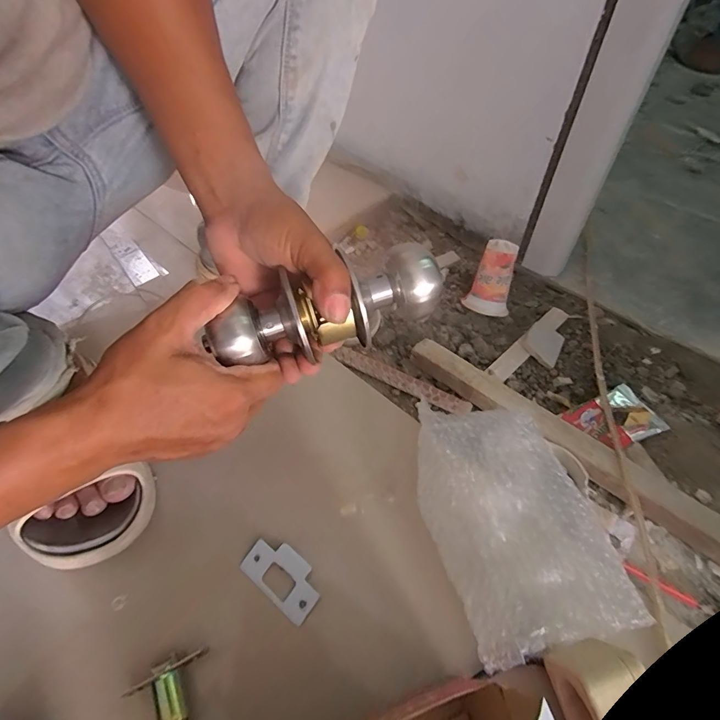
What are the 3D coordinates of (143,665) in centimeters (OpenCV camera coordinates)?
(-16.0, 22.6, 29.8)

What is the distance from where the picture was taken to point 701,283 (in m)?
0.64

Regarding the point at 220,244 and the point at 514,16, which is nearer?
the point at 220,244

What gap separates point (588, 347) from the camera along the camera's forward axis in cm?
55.0

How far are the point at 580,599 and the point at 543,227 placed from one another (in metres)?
0.52

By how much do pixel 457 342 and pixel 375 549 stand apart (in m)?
0.30

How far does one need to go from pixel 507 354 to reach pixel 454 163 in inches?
12.75

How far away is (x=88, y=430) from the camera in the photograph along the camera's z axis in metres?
0.21

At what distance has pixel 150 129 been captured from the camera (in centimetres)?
33.7

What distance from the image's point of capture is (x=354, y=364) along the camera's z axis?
525 mm

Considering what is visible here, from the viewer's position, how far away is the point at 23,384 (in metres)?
0.30

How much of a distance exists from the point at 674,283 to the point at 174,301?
2.400ft

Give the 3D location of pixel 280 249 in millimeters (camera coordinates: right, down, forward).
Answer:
(-51, -71, 259)

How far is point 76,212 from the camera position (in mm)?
330

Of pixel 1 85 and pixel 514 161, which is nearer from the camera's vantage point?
pixel 1 85

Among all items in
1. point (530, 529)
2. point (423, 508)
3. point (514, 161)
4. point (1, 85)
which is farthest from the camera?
point (514, 161)

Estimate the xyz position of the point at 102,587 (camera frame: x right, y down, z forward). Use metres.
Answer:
(-0.214, 0.189, 0.335)

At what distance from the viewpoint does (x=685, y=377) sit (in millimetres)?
518

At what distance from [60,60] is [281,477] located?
0.36 meters

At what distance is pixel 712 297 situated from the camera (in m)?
0.61

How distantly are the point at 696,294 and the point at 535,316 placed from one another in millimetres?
260

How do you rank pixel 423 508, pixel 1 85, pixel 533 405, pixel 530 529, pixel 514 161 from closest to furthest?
pixel 1 85 < pixel 530 529 < pixel 423 508 < pixel 533 405 < pixel 514 161

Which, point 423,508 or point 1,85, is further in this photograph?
point 423,508
